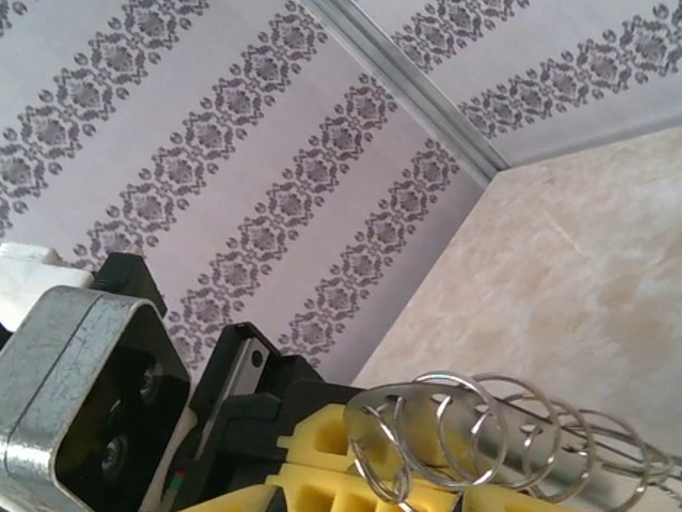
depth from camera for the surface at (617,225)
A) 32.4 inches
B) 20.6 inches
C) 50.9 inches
B)
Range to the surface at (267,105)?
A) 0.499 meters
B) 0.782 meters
B)
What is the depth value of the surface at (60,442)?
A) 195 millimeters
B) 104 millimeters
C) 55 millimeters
B)
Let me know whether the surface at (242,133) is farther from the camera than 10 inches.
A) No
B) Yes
B)
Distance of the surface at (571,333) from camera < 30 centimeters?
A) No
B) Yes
A)
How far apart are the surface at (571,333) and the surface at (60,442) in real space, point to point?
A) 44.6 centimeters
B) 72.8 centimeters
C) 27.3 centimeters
A)
